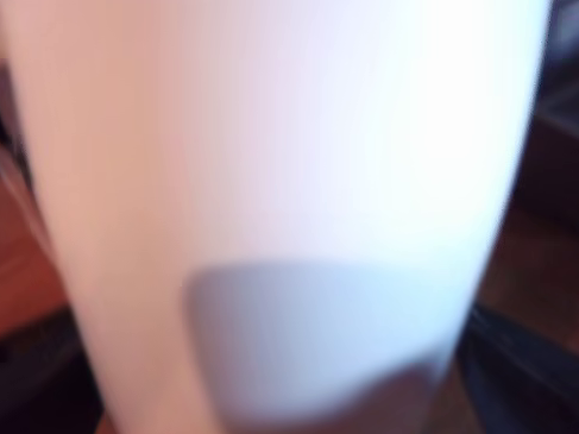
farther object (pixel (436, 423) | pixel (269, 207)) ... pixel (436, 423)
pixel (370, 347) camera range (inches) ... 3
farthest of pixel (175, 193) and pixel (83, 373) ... pixel (83, 373)
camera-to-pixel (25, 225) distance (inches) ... 11
